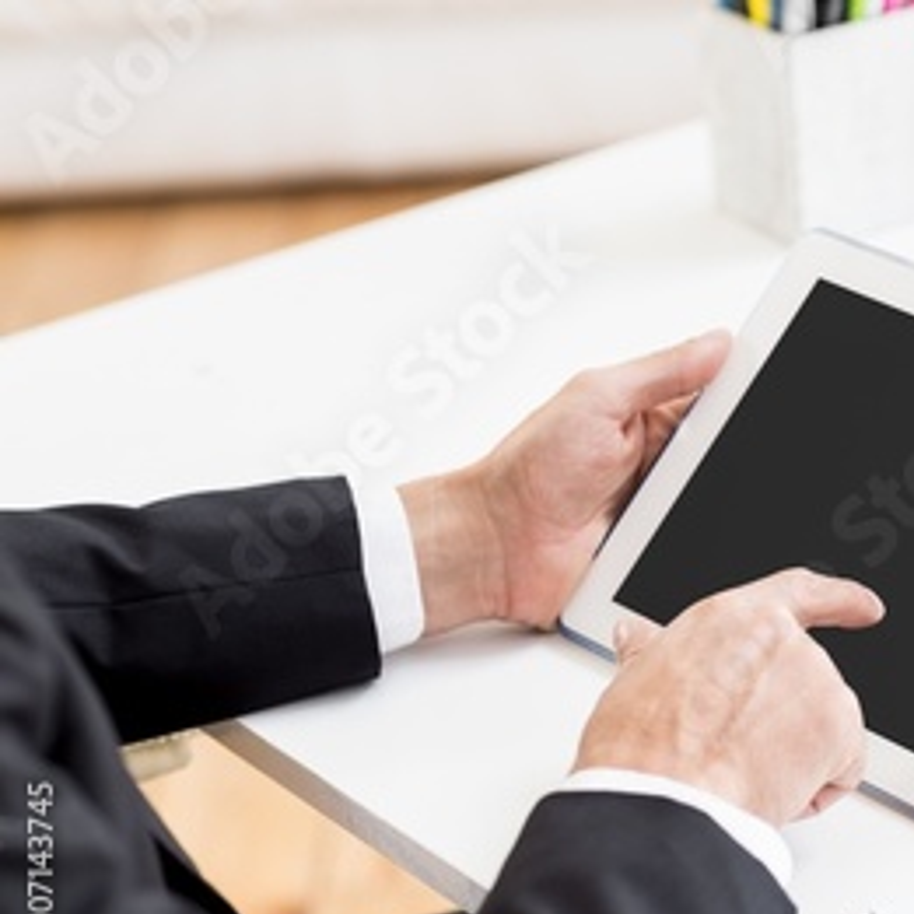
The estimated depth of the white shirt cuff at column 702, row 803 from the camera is 1.32 m.
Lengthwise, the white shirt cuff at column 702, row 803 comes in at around 0.08 m.
